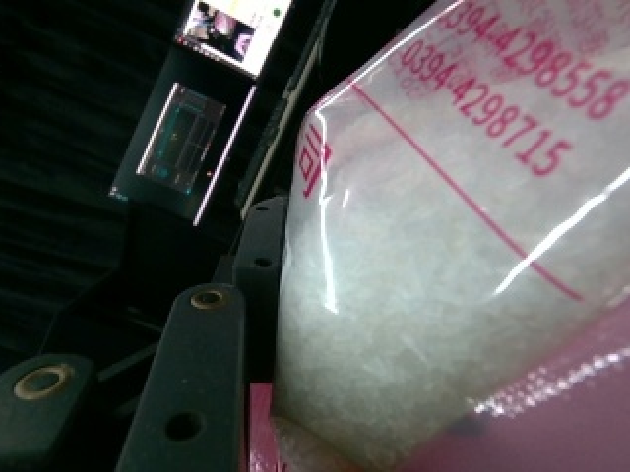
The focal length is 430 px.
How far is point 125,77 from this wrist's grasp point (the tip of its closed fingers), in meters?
2.40

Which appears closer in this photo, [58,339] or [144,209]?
[58,339]

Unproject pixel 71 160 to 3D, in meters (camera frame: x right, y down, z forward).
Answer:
(-1.258, -0.392, 2.181)

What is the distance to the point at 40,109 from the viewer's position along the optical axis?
2.14m

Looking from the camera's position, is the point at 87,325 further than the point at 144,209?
No

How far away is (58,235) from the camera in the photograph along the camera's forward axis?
2.23 m

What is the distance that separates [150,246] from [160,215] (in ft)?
0.52

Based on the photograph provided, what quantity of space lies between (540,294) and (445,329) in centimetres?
1.4

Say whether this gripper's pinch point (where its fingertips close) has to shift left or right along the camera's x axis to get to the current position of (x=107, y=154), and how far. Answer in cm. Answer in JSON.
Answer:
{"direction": "left", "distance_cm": 107.9}

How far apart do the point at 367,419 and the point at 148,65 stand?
2426 mm

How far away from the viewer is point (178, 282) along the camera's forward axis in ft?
6.58

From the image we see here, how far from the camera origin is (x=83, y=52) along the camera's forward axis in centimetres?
210.8

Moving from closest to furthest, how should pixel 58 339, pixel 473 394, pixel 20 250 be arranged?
pixel 473 394, pixel 58 339, pixel 20 250

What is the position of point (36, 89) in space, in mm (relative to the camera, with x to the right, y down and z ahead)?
(-1412, -743, 2128)

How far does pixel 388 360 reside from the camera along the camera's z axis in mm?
71

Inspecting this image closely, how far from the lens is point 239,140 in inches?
76.99

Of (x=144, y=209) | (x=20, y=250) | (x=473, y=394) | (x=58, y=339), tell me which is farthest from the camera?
(x=20, y=250)

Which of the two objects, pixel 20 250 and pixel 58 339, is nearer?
pixel 58 339

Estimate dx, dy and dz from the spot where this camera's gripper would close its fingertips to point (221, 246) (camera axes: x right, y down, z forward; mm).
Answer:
(-443, 43, 1869)

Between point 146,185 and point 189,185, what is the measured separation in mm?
195

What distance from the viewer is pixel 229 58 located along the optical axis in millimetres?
1902

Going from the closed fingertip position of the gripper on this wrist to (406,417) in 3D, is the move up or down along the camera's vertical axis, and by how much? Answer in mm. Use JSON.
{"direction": "down", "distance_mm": 22}

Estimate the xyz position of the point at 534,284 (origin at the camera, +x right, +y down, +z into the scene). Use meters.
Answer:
(0.031, 0.007, 0.061)

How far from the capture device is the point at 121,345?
5.661 feet

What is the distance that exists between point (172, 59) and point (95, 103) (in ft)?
1.86

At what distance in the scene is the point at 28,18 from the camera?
6.805 ft

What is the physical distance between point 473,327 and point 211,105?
6.563ft
